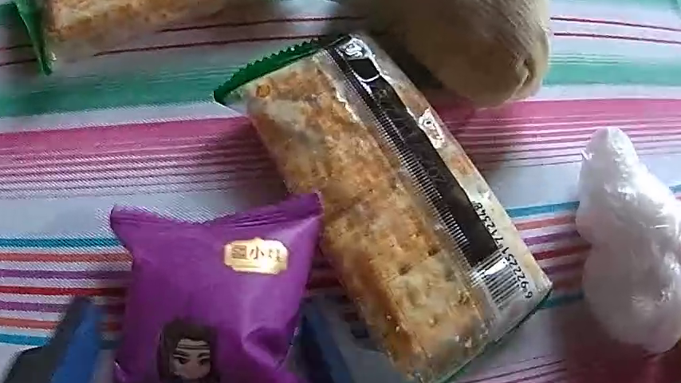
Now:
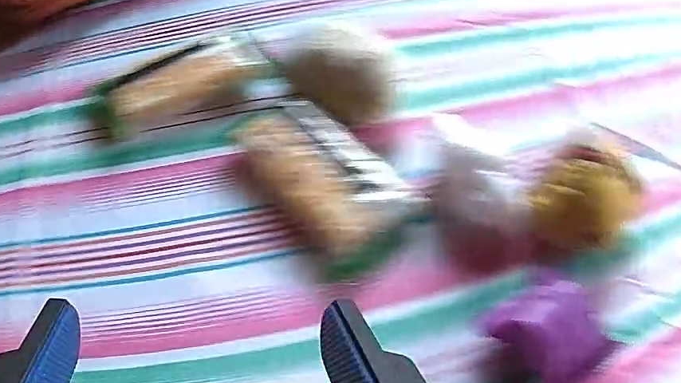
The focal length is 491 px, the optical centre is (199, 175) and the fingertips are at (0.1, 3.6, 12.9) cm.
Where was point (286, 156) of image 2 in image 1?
[327, 151]
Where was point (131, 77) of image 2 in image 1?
out of view
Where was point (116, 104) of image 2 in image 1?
[55, 7]
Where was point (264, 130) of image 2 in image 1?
[293, 86]
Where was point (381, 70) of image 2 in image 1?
[527, 17]
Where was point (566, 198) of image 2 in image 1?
out of view
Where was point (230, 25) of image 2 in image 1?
out of view
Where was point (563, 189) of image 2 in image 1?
out of view
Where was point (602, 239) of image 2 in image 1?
out of view
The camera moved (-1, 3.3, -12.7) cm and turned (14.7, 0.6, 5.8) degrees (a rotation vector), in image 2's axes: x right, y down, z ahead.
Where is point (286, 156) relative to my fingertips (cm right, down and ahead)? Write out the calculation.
In image 1: (327, 151)
Lens distortion: small
With the camera's turn undone = (327, 151) rotated by (-14.7, -0.6, -5.8) degrees = (327, 265)
Shift in y = 265 - 156 = 109 px
Pixels from centre = 265 - 175 = 90 px
Depth = (focal length * move down - pixels from centre * move ahead) / shift = (491 * 3.3 - 90 * (-12.7)) / 109 = (1620.3 - (-1143)) / 109 = 2763.3 / 109 = 25.4 cm
Right of the camera = (x - centre x) * depth / focal length = (286 - 199) * 25.4 / 491 = 4.5 cm
Down from the camera = (y - centre y) * depth / focal length = (156 - 175) * 25.4 / 491 = -1.0 cm
From the fingertips = (right, down, depth) - fingertips = (4.5, -1.0, 25.4) - (0.1, 3.6, 12.9) = (4.4, -4.6, 12.5) cm
Between the fingers? no
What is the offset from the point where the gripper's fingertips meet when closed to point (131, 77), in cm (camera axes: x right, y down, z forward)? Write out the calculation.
In image 1: out of view, so can't triangulate
Depth by eye ≈ 30.6 cm
Right of the camera = (x - centre x) * depth / focal length = (131 - 199) * 30.6 / 491 = -4.2 cm
Down from the camera = (y - centre y) * depth / focal length = (77 - 175) * 30.6 / 491 = -6.1 cm
From the fingertips = (right, down, depth) - fingertips = (-4.2, -6.1, 30.6) - (0.1, 3.6, 12.9) = (-4.3, -9.7, 17.7) cm
Between the fingers? no
